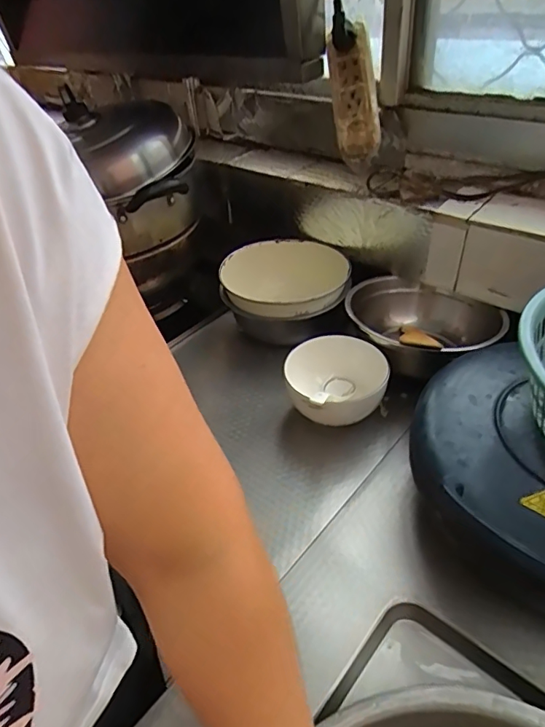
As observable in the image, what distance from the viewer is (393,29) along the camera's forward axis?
67.0cm

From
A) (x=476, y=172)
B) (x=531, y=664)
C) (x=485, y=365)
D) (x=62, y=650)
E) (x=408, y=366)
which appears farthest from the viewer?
(x=476, y=172)

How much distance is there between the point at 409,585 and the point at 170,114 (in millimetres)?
700

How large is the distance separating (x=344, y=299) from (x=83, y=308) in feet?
1.721

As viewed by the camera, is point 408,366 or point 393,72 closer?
point 408,366

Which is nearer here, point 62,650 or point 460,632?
point 62,650

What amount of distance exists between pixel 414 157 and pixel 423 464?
50.4cm

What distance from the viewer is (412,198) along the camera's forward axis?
0.682 meters

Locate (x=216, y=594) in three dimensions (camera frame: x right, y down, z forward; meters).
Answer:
(-0.031, 0.127, 0.267)

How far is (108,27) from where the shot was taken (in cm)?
93.8

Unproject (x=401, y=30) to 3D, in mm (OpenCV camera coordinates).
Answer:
(181, -465, 679)

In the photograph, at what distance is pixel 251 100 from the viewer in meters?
0.891

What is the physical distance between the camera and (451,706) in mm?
368

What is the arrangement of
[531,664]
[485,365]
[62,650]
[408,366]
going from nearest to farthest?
[62,650]
[531,664]
[485,365]
[408,366]

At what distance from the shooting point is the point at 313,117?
0.818m

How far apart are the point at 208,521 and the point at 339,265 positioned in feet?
1.929

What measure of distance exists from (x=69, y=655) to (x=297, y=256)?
0.677 meters

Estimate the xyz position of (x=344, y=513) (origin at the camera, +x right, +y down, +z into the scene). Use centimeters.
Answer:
(7.9, 16.5, 53.5)

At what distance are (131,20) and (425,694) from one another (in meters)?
1.108

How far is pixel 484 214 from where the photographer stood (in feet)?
2.142

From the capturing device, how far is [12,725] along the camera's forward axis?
23.3 cm

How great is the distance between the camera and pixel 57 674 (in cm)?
24.2

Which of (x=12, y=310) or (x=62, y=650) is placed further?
(x=62, y=650)
